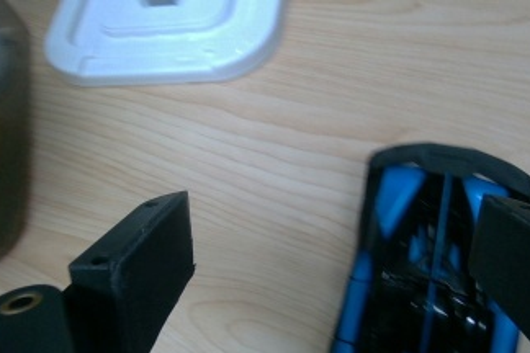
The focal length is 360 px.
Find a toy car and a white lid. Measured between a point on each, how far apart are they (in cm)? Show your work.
Toy car: at (424, 339), depth ~ 12.9 cm
White lid: at (118, 41), depth ~ 24.5 cm
Offset in the image plane ~ 23.3 cm
Depth offset = 24.5 - 12.9 = 11.6 cm
Straight-line distance = sqrt(offset in the image plane**2 + depth offset**2) = sqrt(23.3**2 + 11.6**2) = 26.0 cm
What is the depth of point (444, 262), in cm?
13.9
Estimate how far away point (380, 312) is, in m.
0.137
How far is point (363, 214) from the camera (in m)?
0.156
